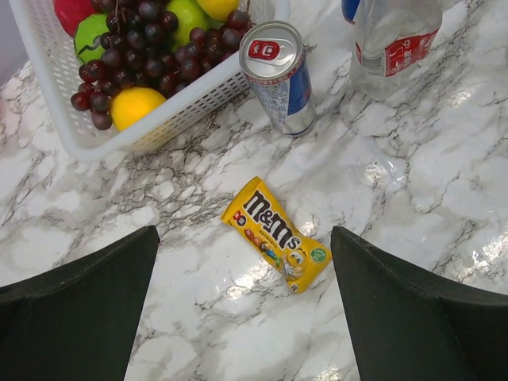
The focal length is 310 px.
1. Which way would a fan aimed from the yellow fruit at [135, 102] at the bottle at [395, 31] push the air, left or right as seen by the camera?
right
2. If a vertical line is drawn on the image halfway between the yellow fruit at [135, 102] and the bottle at [395, 31], is the yellow fruit at [135, 102] to its left or right?
left
